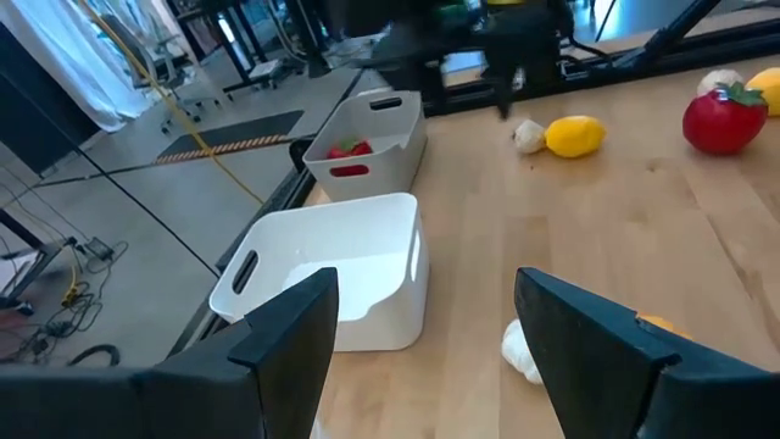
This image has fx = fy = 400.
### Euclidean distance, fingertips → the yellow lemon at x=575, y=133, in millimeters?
About 432 millimeters.

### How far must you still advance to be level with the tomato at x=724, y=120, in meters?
Roughly 0.304 meters.

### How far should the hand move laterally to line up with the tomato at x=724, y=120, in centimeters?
For the tomato at x=724, y=120: 31.8 centimeters to the right.

